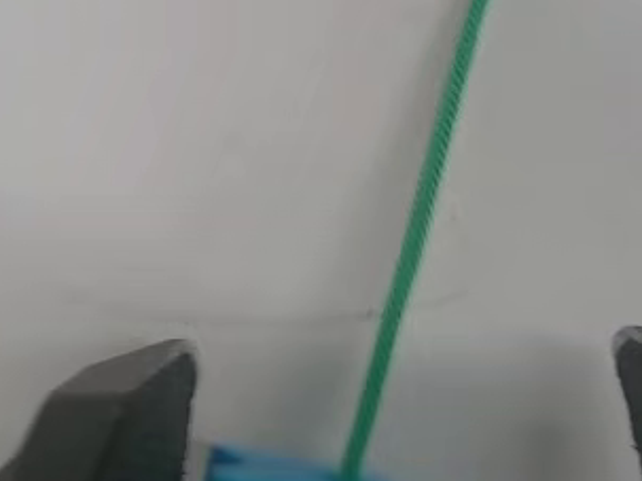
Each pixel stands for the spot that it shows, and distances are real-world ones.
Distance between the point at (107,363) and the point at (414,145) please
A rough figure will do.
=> The straight-line distance between the point at (107,363) and the point at (414,145) is 0.05 metres.
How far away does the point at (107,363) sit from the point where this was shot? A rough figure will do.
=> The range from the camera to the point at (107,363) is 0.09 metres.
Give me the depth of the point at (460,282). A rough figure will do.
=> From the viewpoint of this photo, the point at (460,282) is 0.11 metres away.
